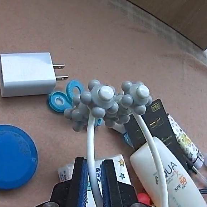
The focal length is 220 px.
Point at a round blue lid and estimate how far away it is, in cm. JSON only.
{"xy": [5, 157], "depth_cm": 15.1}
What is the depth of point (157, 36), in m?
0.332
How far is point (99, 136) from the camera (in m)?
0.211
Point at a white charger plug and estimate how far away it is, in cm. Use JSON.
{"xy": [25, 74], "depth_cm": 17.5}
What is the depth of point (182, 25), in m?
0.372
